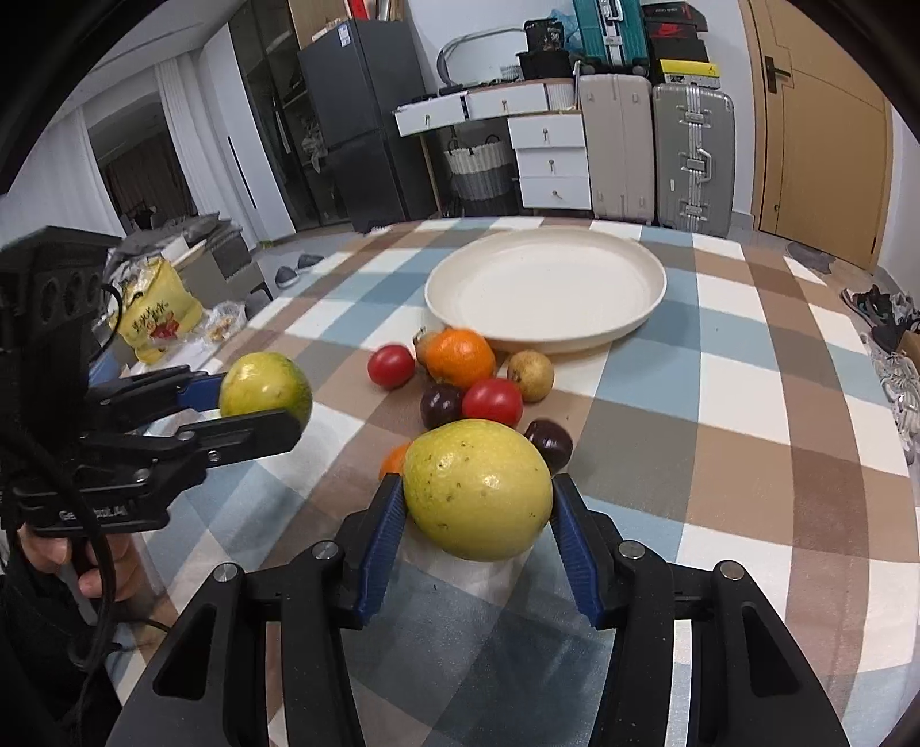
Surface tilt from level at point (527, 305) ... 1 degree
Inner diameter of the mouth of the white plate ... 191 mm
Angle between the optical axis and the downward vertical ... 50 degrees
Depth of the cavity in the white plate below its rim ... 25 mm
